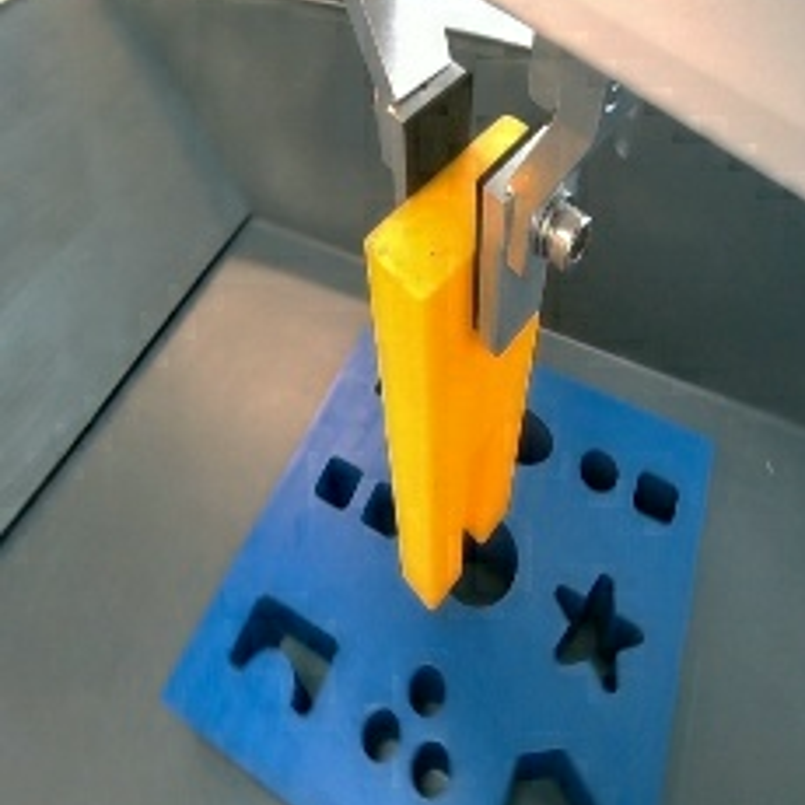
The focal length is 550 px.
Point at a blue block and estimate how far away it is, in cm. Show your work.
Location: (547, 684)
Edge pixels: (235, 567), (679, 648)
Size in the image = sqrt((679 - 235)^2 + (648 - 567)^2) = 451 px
Actual size: about 23.4 cm
Depth = focal length * actual size / size in the image = 550 * 23.4 / 451 = 28.5 cm
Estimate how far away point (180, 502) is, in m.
0.38
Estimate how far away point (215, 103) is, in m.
0.47
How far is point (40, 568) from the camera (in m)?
0.36
